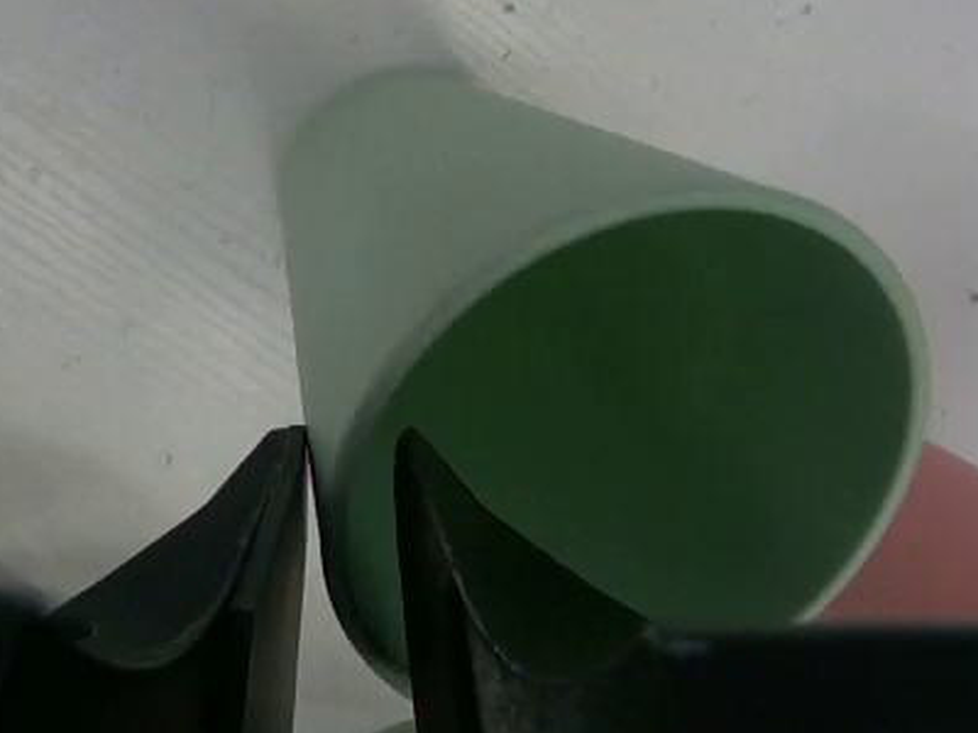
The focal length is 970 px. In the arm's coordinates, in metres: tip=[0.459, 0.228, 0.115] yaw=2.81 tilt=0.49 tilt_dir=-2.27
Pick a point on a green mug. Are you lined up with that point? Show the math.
Green mug: pixel (658, 355)
Spot straight below the gripper: (275, 219)
Gap right in the image: about 0.065 m
Gap up in the image: about -0.006 m
Image right, in the arm's axes = (cos(yaw), sin(yaw)) = (cos(2.81), sin(2.81)) = (-0.946, 0.326)
Image up, in the arm's axes = (-sin(yaw), cos(yaw)) = (-0.326, -0.946)
Move = gap right * image right + gap up * image up = 0.065 * (-0.946, 0.326) + (-0.006) * (-0.326, -0.946) = (-0.060, 0.027) m
Target = tip + move = (0.459, 0.228) + (-0.060, 0.027) = (0.399, 0.255) m
Length of the move = sqrt((-0.060)^2 + 0.027^2) = 0.066 m
Lined up (within 0.02 m)? 0.066 >= 0.02, so no
